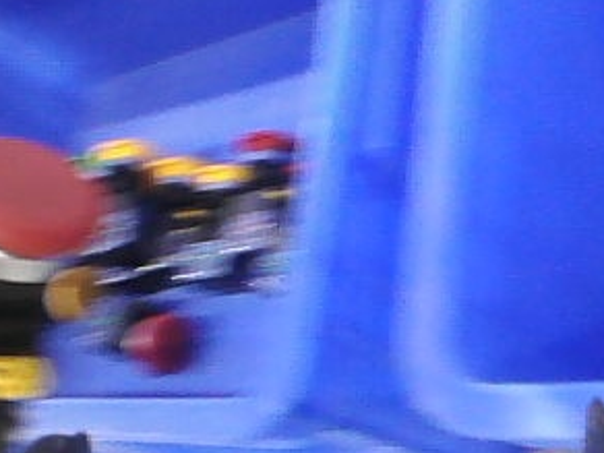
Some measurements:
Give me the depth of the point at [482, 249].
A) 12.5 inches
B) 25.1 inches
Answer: A)
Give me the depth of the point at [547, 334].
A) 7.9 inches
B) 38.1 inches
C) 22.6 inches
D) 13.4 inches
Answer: D)
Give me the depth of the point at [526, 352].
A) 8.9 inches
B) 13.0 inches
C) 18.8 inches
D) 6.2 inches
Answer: B)
